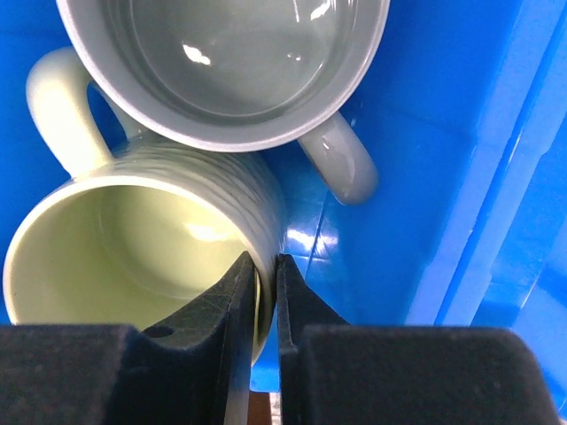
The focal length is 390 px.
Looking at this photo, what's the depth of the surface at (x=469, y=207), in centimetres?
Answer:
approx. 10.4 cm
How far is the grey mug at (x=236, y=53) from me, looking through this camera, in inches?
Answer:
approx. 7.0 in
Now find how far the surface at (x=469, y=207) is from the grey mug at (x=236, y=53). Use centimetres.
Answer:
approx. 12.6 cm
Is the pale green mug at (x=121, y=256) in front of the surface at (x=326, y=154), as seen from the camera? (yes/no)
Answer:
no
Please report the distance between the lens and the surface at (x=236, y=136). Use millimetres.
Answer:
approx. 118 mm
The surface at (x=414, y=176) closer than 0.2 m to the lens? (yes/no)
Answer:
yes
